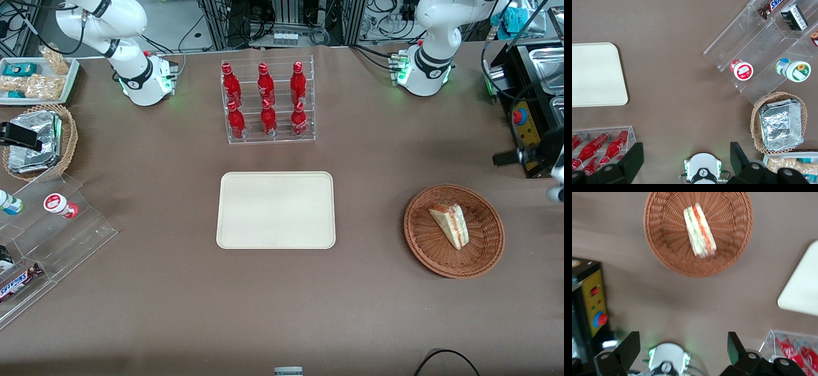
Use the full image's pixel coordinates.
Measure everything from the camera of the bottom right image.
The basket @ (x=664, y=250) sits 46.2 cm from the camera.
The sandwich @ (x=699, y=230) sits 37.4 cm from the camera.
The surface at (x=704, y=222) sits 37.8 cm from the camera.
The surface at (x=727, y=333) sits 65.8 cm from the camera.
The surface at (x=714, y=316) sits 61.4 cm from the camera.
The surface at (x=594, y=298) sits 49.6 cm from the camera.
